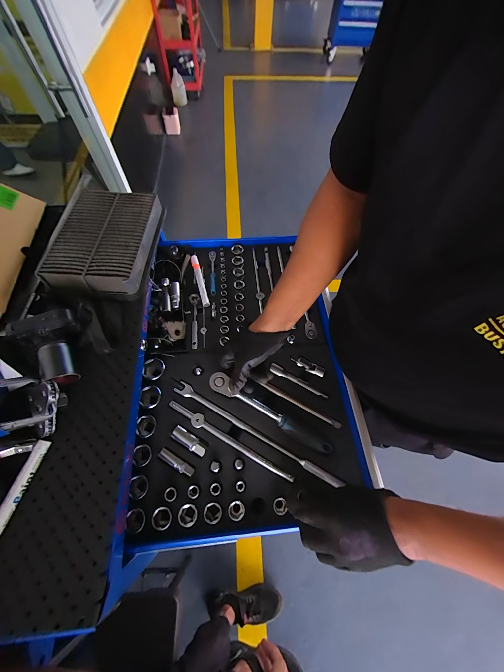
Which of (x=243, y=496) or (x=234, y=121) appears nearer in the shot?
(x=243, y=496)

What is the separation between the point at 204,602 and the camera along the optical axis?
2.967 feet

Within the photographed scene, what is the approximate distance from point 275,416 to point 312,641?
42.07 inches

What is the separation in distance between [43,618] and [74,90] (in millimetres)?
1911

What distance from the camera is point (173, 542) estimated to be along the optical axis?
0.343 m

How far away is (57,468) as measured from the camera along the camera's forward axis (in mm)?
320

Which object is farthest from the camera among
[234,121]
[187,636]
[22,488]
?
[234,121]

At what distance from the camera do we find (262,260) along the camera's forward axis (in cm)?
60.4

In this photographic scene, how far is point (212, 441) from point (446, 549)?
31.8 cm

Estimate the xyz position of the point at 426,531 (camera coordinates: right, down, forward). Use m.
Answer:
(0.196, 0.218, 0.271)

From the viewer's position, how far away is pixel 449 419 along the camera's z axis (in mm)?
299

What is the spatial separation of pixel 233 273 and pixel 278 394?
0.944 ft

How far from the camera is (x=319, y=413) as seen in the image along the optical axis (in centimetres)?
44.4

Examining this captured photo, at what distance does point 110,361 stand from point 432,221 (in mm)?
436

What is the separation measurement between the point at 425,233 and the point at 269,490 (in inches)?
15.40

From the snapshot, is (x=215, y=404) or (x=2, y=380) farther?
(x=215, y=404)

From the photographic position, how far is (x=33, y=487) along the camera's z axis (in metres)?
0.307

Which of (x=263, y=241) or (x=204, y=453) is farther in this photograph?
(x=263, y=241)

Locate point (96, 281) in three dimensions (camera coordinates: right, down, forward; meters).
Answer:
(-0.261, -0.091, 0.407)

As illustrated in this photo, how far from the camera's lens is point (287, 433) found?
42.9 centimetres

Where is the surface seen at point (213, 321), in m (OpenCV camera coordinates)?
(-0.083, -0.031, 0.517)

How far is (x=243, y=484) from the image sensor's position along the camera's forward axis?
0.378m

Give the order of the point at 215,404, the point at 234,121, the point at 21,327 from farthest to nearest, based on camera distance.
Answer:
1. the point at 234,121
2. the point at 215,404
3. the point at 21,327
